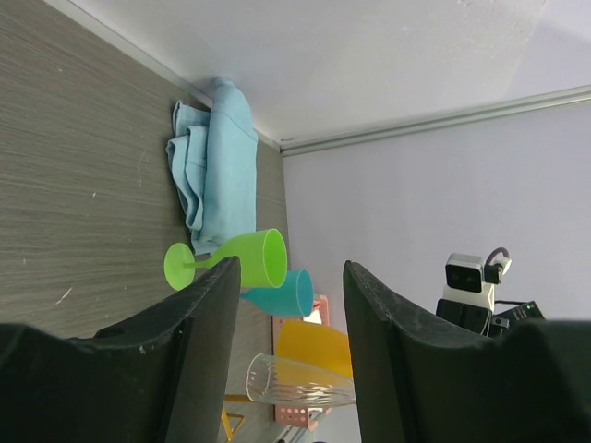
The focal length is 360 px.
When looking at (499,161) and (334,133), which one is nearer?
(499,161)

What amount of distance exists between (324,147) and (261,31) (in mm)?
534

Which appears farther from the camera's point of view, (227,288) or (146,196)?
(146,196)

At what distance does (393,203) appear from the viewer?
98.9 cm

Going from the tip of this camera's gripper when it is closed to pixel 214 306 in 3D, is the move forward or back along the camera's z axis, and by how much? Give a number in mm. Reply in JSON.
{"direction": "back", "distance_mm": 49}

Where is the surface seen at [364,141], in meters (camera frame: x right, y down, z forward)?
(0.194, -0.230, 1.024)

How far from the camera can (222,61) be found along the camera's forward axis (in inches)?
24.36

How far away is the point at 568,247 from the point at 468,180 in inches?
10.68

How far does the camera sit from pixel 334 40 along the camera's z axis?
586 mm

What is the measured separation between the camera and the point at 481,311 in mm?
413

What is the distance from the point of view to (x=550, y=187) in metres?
0.86

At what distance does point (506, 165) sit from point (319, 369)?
74.9cm

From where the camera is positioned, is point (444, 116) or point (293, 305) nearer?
point (293, 305)

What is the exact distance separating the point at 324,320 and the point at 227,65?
690 mm

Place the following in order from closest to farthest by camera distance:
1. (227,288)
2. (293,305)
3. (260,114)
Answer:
(227,288)
(293,305)
(260,114)

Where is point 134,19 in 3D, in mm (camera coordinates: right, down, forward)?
(-225, -283, 498)

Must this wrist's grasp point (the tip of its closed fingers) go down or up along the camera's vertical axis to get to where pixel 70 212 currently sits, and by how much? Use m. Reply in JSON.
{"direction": "up", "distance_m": 0.029}

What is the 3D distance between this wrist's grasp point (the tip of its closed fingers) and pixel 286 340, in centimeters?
34.5

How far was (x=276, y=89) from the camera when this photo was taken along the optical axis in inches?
29.06

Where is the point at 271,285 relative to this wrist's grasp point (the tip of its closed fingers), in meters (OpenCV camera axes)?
(-0.032, 0.070, 0.354)

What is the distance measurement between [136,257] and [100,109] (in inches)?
7.78

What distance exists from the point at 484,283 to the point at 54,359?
47.4cm

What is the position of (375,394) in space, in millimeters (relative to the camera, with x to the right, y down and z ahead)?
(20, 43, 90)

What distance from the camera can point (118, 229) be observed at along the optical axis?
46.5cm

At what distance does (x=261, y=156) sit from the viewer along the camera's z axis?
927 millimetres

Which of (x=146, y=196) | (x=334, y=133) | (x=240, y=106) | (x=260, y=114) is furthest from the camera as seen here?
(x=334, y=133)

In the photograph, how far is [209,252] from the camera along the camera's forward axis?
636 mm
